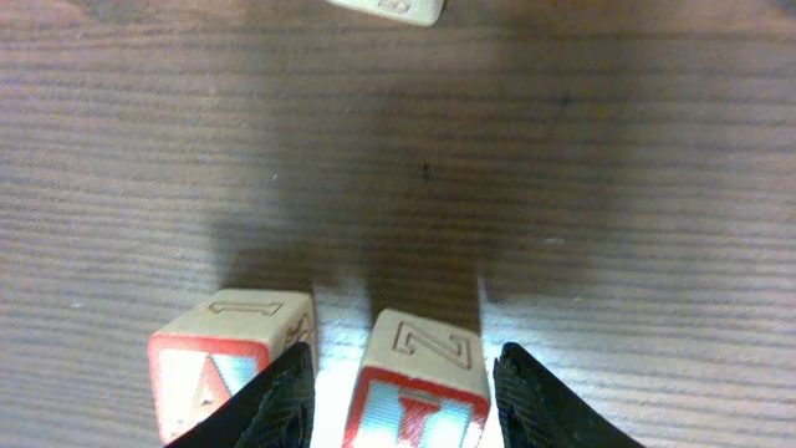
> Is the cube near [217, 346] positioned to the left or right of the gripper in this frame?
left
